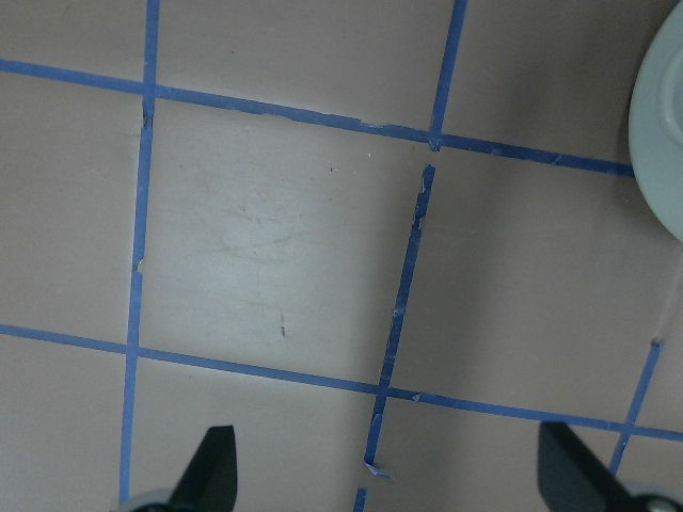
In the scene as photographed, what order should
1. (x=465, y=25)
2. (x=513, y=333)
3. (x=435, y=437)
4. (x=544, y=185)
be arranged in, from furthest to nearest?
1. (x=435, y=437)
2. (x=513, y=333)
3. (x=544, y=185)
4. (x=465, y=25)

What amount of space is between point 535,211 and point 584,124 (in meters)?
0.079

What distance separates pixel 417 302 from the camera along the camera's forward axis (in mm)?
447

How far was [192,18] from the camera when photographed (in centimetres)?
39.0

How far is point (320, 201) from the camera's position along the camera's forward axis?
0.425 metres

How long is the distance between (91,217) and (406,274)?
0.281 m

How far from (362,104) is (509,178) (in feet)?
0.453

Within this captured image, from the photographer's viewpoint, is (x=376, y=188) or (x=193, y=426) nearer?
(x=376, y=188)

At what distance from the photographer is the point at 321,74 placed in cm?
39.8

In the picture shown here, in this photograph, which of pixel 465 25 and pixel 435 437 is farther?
pixel 435 437

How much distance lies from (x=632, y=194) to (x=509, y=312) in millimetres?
142

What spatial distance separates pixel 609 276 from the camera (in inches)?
17.19

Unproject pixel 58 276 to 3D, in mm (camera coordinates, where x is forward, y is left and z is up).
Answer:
(449, 260, -17)

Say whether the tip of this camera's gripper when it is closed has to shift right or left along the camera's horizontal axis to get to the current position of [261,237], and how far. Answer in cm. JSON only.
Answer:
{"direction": "left", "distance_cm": 8.5}

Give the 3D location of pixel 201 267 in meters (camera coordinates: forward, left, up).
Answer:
(0.443, 0.128, -0.008)

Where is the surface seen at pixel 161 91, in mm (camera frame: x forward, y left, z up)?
(405, 149, 137)

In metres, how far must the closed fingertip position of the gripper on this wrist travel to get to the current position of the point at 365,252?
0.283

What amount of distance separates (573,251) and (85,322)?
0.446 meters

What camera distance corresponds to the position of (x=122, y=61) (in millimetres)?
399

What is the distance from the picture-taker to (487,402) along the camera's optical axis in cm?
47.2

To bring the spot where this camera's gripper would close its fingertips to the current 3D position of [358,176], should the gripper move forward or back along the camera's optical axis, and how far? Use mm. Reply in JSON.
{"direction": "forward", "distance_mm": 258}

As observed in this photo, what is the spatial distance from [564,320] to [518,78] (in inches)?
8.50

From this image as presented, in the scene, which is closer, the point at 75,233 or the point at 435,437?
the point at 75,233

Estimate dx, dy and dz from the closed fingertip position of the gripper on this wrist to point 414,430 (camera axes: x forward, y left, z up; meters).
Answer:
(0.322, -0.056, -0.111)

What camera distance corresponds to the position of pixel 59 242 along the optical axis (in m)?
0.441

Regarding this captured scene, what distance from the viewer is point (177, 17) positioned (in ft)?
1.279

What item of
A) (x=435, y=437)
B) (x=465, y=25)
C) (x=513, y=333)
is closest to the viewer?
(x=465, y=25)
